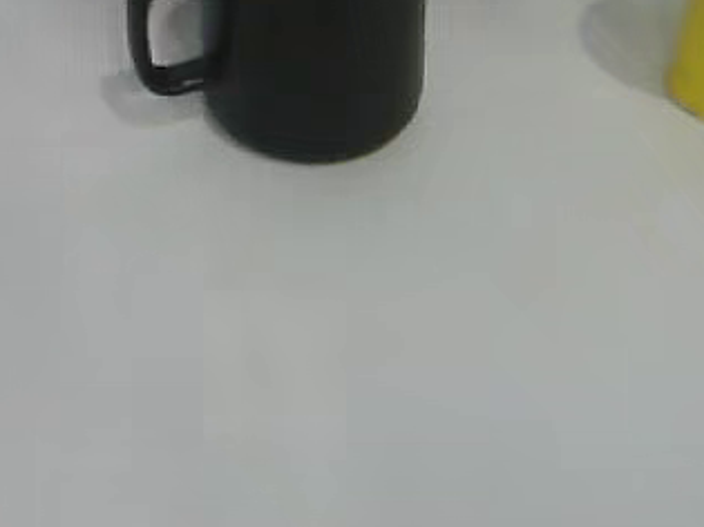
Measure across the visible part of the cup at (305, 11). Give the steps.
Actual size ~ 10.6 cm
Endpoints: (128, 11), (423, 11)
Size in pixels = 423 - 128 = 295 px
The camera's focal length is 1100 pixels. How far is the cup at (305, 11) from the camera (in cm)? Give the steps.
Distance from the camera = focal length * actual size / size in pixels = 1100 * 10.6 / 295 = 39.5 cm
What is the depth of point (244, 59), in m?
0.400
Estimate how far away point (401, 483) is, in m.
0.348
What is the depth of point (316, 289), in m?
0.394
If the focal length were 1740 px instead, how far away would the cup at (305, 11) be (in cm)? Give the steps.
Distance from the camera = focal length * actual size / size in pixels = 1740 * 10.6 / 295 = 62.5 cm
